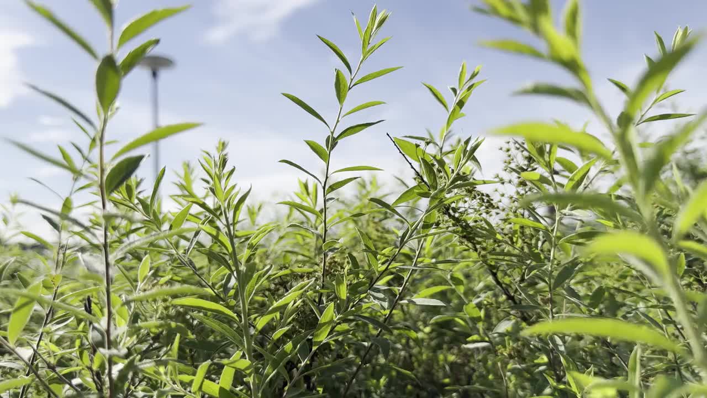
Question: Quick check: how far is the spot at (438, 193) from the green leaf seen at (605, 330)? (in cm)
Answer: About 29.0 centimetres

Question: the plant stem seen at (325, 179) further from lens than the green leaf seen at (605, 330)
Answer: Yes

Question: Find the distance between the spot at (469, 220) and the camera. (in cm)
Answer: About 67.6 centimetres

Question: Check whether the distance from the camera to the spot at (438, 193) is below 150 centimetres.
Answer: Yes

